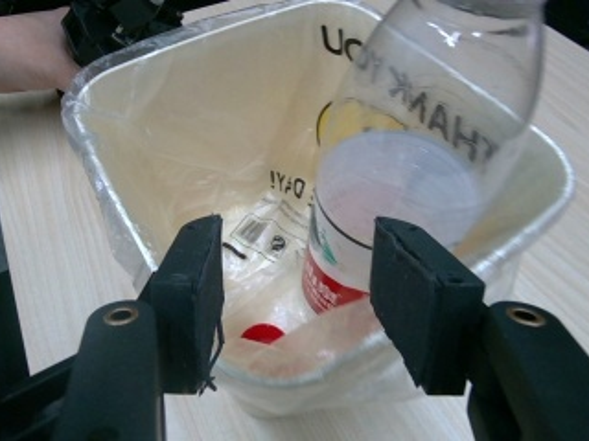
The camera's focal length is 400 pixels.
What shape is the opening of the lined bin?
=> It's roughly a square with rounded corners.
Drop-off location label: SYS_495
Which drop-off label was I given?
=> The drop-off label is SYS_495.
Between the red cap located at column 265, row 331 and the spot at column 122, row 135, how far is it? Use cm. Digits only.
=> 14.0
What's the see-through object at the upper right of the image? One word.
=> Bottle
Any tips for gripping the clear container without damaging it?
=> Grip gently, it may crush
